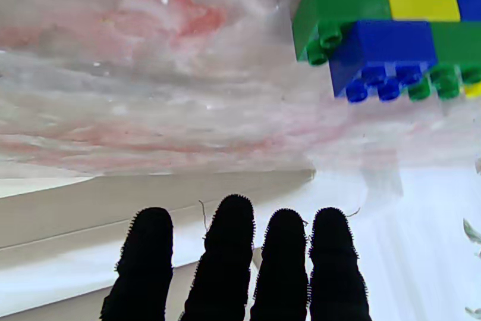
Would a gripper entering from the left border of the photo reach the green brick at [342, 1] sooner than one entering from the right border?
A: yes
B: no

B

If this photo were printed mirror-reversed across a two-page spread, which page would the green brick at [342, 1] be on, left or right?
A: right
B: left

B

If you ran np.flipud on the photo, which side would the blue brick at [382, 59] appear on, left or right?
A: right
B: left

A

